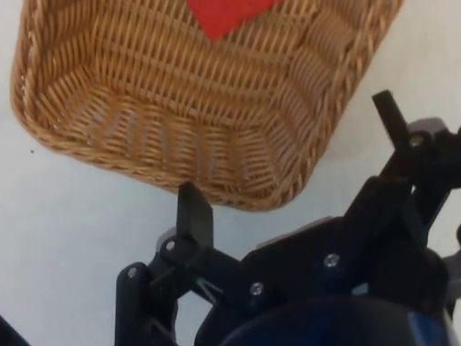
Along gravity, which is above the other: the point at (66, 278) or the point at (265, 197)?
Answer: The point at (265, 197)
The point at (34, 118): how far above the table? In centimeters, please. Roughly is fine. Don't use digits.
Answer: Six centimetres
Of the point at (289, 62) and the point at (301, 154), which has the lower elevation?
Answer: The point at (289, 62)
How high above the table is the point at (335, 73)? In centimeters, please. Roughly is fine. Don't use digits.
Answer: Six centimetres
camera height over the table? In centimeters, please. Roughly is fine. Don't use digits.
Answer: Thirty-five centimetres
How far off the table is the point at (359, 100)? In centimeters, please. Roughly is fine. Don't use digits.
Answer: Zero centimetres
